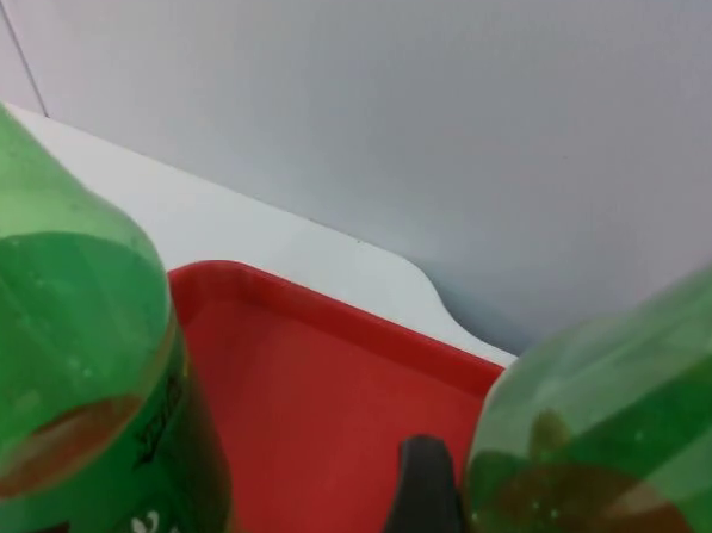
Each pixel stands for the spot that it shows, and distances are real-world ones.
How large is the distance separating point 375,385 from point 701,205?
145mm

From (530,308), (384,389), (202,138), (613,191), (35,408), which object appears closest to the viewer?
(35,408)

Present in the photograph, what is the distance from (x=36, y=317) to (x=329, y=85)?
9.05 inches

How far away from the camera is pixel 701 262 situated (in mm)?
278

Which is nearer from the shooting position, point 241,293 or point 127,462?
point 127,462

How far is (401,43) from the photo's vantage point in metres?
0.284

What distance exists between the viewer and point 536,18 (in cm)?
24.8

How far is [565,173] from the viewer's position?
0.284m

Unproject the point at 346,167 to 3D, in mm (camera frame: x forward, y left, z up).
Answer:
(350, 5, 47)

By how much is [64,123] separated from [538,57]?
322 millimetres

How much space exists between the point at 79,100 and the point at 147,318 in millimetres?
349

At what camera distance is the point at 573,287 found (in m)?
0.323

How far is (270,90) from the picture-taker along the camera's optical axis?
34.1 cm

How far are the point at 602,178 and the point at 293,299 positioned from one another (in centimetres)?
14.5

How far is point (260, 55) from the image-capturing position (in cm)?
32.9

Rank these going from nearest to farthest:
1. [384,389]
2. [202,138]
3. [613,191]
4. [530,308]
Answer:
1. [613,191]
2. [384,389]
3. [530,308]
4. [202,138]

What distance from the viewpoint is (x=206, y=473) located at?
0.156 metres

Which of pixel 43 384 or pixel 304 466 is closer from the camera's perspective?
pixel 43 384

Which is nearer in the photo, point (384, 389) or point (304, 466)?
point (304, 466)

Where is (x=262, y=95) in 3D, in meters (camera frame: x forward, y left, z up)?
(0.347, 0.044, 0.081)

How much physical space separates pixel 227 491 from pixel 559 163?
0.180m

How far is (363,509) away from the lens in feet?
0.905

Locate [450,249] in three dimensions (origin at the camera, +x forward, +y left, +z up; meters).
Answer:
(0.349, -0.045, 0.008)
